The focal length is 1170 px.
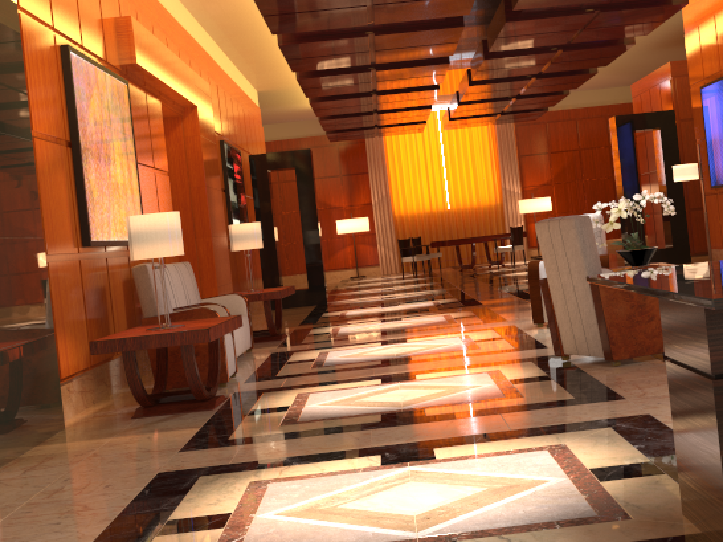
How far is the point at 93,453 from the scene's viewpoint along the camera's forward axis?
6298 millimetres

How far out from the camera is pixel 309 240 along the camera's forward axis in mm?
18788

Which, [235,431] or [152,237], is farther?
[152,237]

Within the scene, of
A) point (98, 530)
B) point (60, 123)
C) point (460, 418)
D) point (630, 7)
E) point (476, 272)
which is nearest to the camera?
point (98, 530)

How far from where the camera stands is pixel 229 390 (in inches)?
333

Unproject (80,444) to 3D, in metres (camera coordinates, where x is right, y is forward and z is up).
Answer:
(-1.56, 6.69, -0.97)

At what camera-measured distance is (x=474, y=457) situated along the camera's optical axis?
492cm

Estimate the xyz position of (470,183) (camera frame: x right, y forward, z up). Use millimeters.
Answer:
(2826, 30143, 2258)

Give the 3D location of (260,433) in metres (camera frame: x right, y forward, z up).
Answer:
(-0.53, 6.28, -0.86)

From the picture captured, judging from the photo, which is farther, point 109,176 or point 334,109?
point 334,109

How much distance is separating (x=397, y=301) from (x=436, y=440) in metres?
11.9

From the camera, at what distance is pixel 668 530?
11.4ft

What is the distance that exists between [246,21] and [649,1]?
586 centimetres

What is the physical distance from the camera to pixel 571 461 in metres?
4.60

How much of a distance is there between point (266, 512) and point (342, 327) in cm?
888

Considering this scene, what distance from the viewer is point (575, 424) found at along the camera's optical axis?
5407 mm

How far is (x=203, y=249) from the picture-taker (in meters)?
14.0

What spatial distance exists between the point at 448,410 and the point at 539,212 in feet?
80.0

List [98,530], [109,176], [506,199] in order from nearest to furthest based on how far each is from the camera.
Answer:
[98,530]
[109,176]
[506,199]

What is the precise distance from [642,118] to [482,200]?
1164 cm

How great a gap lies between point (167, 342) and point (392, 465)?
8.42 feet

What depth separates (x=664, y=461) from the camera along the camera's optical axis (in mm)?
4394
